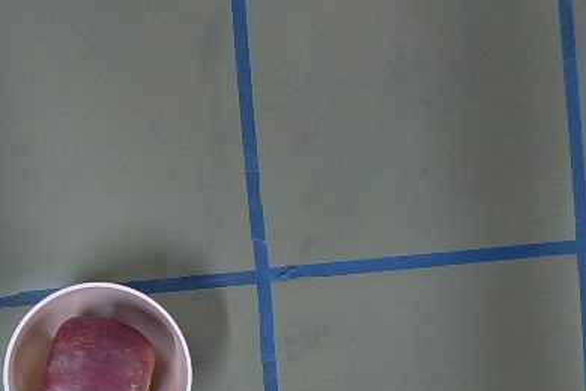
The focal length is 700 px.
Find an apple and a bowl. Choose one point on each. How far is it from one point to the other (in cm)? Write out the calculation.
Apple: pixel (99, 370), depth ≈ 44.7 cm
Bowl: pixel (119, 303), depth ≈ 47.6 cm
Gap across the image ≈ 4.1 cm
Depth gap = 47.6 − 44.7 = 2.9 cm
Total distance = √(gap across the image² + depth gap²) = √(4.1² + 2.9²) = 5.0 cm
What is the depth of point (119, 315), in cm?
48.3
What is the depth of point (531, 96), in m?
0.510
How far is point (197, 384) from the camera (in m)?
0.508
